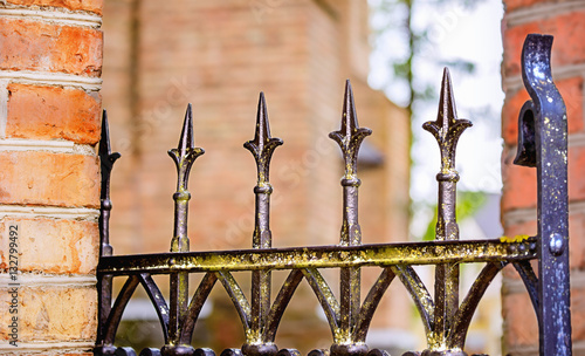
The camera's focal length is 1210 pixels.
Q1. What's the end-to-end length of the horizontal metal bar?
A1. 0.51 meters

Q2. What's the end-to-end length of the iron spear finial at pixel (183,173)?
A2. 0.19 meters

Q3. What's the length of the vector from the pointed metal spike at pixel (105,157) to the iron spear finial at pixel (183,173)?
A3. 0.14 meters

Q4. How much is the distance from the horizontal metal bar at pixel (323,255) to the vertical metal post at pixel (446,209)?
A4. 0.15 meters

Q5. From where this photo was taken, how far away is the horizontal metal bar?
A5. 1.42 meters

